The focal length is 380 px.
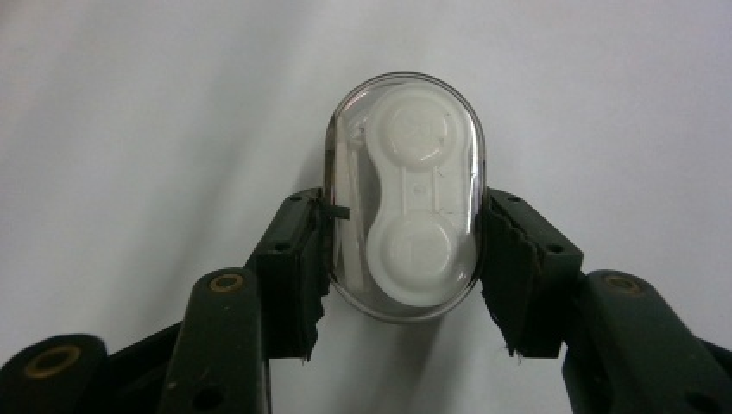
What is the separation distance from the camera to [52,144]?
0.457 ft

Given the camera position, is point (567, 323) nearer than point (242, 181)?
Yes

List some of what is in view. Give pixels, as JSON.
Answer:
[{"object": "clear case", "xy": [406, 197]}]

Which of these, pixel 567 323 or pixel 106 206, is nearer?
pixel 567 323

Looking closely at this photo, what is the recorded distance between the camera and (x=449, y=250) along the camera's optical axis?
0.258ft

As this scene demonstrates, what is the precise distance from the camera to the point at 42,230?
132 millimetres

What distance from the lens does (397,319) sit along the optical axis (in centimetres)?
8.7

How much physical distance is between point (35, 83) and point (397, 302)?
0.540 feet

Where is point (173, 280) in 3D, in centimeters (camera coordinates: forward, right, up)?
(12.7, -6.6, -2.5)

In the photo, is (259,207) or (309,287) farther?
(259,207)

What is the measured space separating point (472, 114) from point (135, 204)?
4.69 inches

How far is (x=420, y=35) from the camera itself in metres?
0.145

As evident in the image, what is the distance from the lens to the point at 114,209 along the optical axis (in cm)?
13.3

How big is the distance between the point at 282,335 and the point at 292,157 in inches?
2.94

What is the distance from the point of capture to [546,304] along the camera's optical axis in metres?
0.071

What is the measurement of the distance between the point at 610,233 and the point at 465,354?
6.5 cm

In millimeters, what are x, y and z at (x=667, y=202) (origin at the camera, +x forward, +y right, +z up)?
(129, 104, 2)

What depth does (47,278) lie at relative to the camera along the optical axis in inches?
5.06
